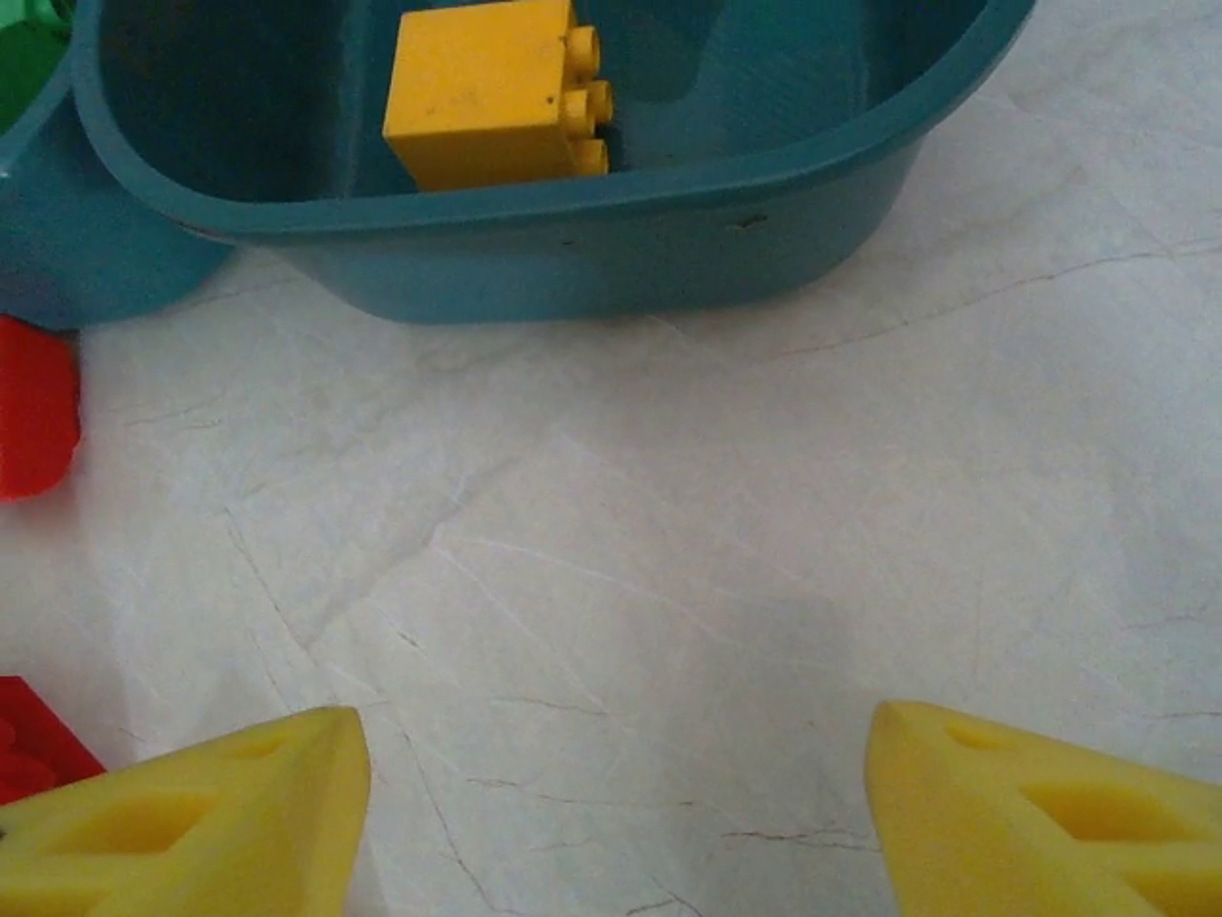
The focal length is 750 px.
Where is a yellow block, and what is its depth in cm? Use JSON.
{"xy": [499, 100], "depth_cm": 15.3}
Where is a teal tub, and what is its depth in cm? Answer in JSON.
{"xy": [774, 119], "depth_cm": 17.6}
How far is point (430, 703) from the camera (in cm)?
16.2
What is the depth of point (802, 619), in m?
0.150
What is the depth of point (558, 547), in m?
0.164
